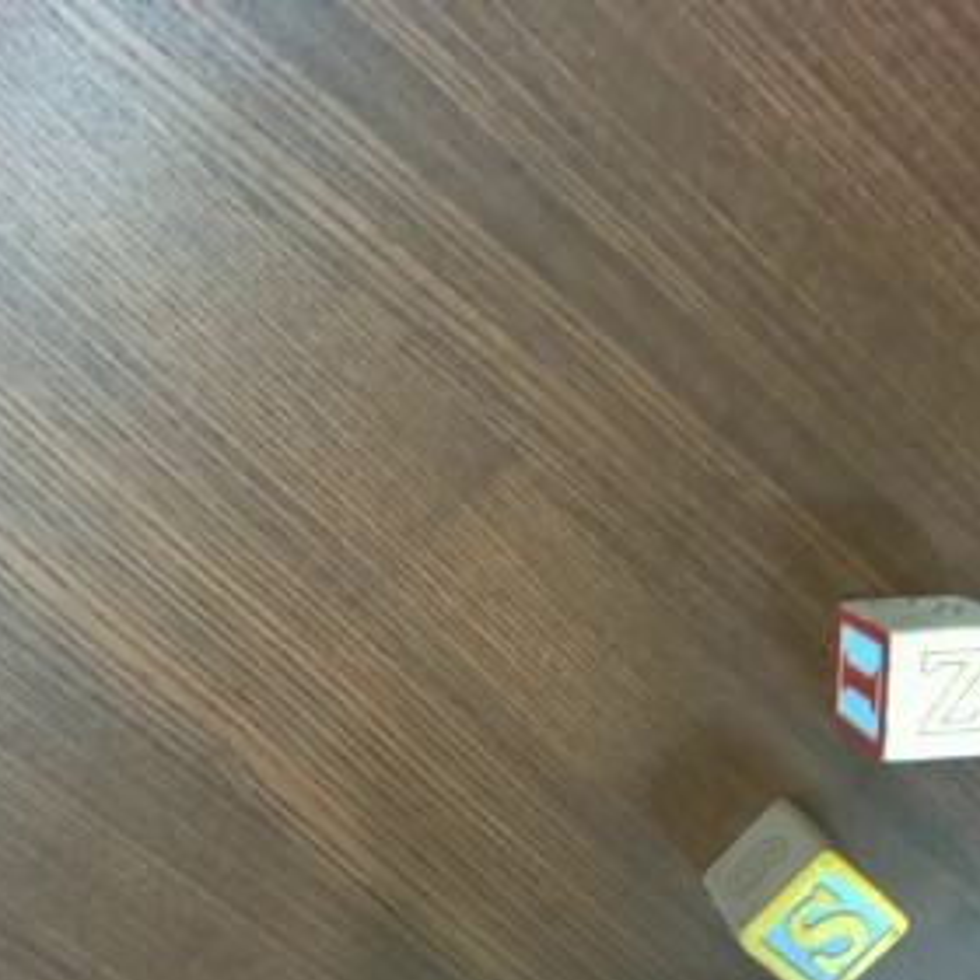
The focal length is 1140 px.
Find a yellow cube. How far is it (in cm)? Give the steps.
Position in the image: (813, 922)
Edges: (735, 842), (862, 968)
Span in pixels = √((862 − 735)² + (968 − 842)²) = 179 px
True span ≈ 4.0 cm
Depth = focal length × true span ÷ span in pixels = 1140 × 4.0 ÷ 179 = 25.5 cm
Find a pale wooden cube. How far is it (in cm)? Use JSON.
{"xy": [929, 670], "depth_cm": 24.3}
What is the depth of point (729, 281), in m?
0.25
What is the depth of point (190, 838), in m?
0.27
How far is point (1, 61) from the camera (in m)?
0.23
